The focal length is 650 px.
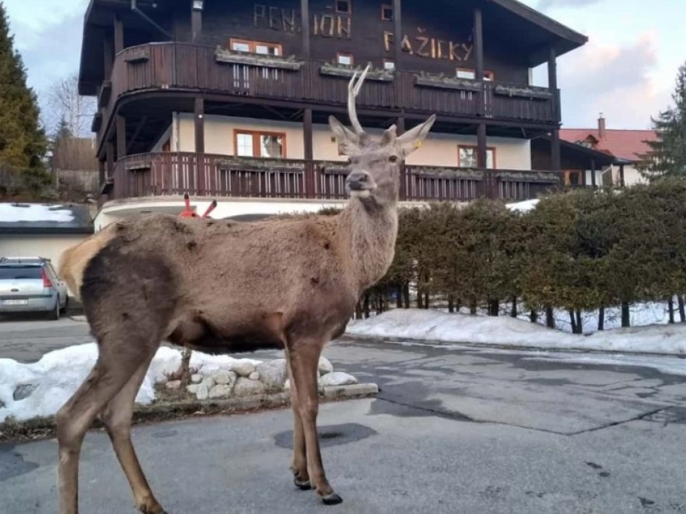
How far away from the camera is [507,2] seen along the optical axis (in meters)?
25.2

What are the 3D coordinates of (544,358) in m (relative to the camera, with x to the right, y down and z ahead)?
(3.24, 1.62, 10.29)

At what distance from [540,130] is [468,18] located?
18.3 feet

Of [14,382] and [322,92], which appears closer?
[14,382]

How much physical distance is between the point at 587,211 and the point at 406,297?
17.1 feet

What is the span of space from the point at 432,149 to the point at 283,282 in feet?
74.7

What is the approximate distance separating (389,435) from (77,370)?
340 centimetres

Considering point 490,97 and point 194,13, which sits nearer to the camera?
point 194,13

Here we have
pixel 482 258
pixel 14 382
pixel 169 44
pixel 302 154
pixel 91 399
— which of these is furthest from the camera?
pixel 302 154

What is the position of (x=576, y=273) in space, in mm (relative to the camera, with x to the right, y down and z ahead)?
(4233, 293, 11623)

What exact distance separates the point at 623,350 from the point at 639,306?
1.45 m

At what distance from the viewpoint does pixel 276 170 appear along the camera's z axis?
20.9m

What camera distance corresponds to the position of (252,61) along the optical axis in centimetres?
2097

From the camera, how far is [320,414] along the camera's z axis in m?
6.49

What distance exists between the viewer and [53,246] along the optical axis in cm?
2688

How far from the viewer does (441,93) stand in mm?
24014

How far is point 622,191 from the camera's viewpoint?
11402 millimetres

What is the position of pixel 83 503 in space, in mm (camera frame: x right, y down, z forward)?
(-1670, 1585, 4200)

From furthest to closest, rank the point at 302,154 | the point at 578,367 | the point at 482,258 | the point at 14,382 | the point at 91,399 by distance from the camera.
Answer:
the point at 302,154, the point at 482,258, the point at 578,367, the point at 14,382, the point at 91,399

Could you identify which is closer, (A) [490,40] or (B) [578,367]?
(B) [578,367]

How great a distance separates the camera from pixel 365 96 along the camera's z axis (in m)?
22.6

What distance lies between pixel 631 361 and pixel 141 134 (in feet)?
77.9

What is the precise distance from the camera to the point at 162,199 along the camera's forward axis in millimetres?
19429
